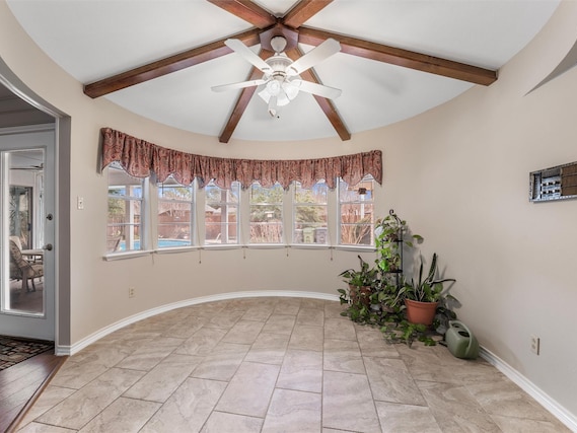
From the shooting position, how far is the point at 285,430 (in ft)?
5.43

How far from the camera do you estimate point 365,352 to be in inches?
105

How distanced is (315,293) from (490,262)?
7.95 ft

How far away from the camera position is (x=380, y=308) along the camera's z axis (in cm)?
354

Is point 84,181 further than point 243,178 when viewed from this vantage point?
No

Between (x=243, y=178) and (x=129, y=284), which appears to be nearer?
(x=129, y=284)

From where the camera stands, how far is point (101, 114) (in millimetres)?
2825

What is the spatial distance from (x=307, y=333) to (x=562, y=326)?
2.04m

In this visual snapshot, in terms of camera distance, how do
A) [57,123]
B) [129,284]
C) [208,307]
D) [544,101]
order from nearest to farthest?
[544,101] < [57,123] < [129,284] < [208,307]

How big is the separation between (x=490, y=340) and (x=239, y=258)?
10.4ft

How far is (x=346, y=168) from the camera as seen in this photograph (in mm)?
4170

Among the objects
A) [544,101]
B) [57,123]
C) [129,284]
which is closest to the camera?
[544,101]

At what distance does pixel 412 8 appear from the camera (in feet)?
6.68

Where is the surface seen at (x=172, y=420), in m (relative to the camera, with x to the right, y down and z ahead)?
(-0.72, 1.27, 1.70)

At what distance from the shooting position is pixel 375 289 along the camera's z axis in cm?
358

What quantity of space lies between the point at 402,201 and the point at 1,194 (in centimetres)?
457

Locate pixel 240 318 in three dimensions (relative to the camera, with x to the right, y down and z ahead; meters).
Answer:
(-0.60, 1.28, 3.45)

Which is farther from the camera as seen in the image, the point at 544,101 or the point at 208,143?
the point at 208,143

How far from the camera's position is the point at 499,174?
2.48 m

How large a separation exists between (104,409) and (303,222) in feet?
11.0

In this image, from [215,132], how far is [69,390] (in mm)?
3358

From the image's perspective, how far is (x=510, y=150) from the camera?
7.74 ft

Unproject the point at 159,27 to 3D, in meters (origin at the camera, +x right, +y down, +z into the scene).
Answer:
(-1.03, -1.50, 2.16)
